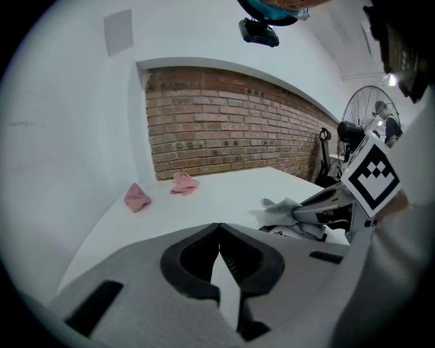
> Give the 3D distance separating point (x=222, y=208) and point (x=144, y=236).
Approx. 19.2 centimetres
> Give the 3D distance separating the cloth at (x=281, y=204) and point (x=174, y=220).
Approx. 23.3 centimetres
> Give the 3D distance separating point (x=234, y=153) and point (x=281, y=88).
Approx. 81.1 centimetres
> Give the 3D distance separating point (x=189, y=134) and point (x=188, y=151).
Approx. 10.9 centimetres
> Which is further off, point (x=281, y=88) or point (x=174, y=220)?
Point (x=281, y=88)
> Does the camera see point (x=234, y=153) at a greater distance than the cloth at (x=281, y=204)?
Yes
